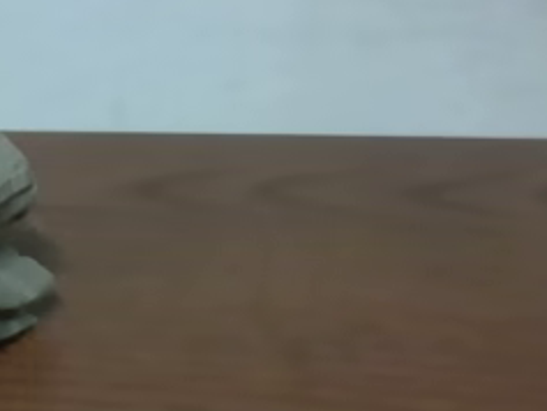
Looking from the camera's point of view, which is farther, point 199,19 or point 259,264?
point 199,19

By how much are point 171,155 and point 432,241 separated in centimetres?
20.5

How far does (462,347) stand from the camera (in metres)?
0.388

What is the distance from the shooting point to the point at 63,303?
396mm

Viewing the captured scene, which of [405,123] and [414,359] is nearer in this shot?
[414,359]

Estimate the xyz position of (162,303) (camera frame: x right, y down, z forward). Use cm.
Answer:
(-6.1, 5.4, 40.2)

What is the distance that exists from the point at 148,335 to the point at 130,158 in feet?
0.686

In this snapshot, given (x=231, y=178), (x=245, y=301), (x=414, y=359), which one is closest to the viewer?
(x=414, y=359)

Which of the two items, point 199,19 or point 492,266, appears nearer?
point 492,266

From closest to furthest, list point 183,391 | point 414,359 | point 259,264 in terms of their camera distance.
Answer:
point 183,391, point 414,359, point 259,264

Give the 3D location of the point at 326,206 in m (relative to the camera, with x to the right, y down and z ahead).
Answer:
(0.034, 0.002, 0.508)

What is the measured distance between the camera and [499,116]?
0.615m

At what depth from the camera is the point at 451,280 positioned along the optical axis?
44.2 cm

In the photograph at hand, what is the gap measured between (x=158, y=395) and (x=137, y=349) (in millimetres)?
35

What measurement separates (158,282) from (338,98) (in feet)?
0.807

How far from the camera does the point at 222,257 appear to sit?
44.6 centimetres

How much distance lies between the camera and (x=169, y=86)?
0.581 metres

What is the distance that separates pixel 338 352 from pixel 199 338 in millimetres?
70

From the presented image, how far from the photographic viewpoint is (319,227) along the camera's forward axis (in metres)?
0.483

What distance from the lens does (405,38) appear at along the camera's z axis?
57.8 centimetres

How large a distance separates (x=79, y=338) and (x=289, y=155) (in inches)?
9.97

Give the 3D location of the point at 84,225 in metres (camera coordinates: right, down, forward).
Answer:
(-0.120, 0.013, 0.468)

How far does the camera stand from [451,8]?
1.868 feet
